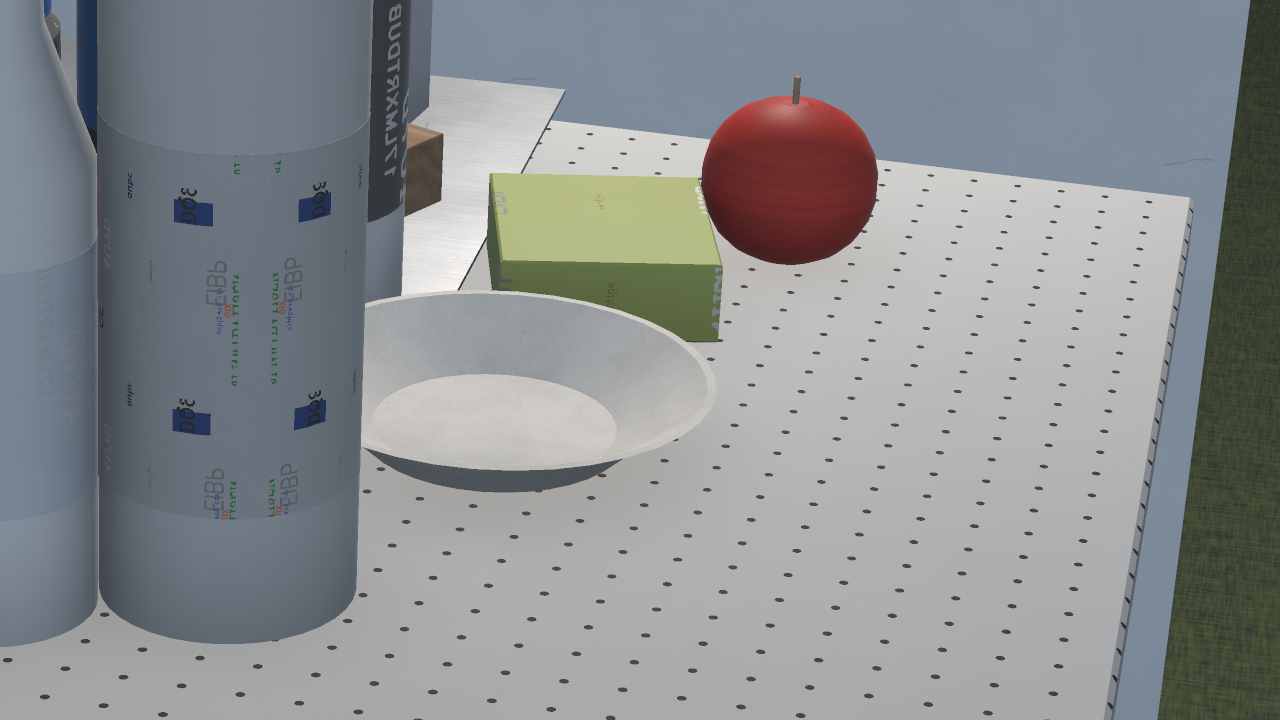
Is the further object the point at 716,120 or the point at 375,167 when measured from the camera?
the point at 716,120

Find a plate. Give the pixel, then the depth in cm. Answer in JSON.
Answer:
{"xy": [521, 388], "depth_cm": 121.5}

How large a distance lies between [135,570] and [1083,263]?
1.468 ft

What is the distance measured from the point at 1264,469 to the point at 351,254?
2.189 m

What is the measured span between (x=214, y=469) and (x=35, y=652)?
0.075 metres

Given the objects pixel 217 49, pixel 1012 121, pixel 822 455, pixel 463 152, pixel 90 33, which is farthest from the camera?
pixel 1012 121

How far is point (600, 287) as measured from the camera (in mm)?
1261

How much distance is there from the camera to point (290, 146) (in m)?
0.997

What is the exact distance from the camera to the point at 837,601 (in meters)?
1.100

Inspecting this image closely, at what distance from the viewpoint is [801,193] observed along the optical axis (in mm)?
1309

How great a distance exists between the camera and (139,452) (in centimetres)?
103.7

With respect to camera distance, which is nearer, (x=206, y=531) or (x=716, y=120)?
(x=206, y=531)

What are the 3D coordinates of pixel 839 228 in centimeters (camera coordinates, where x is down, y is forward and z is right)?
(-4.7, 132.0, 7.2)

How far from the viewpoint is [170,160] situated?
997mm

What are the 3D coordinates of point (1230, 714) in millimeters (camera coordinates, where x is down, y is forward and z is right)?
(263, 2726, 439)

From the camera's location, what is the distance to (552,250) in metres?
1.266

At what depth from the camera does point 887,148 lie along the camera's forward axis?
5.882 ft

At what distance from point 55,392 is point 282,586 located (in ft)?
0.287
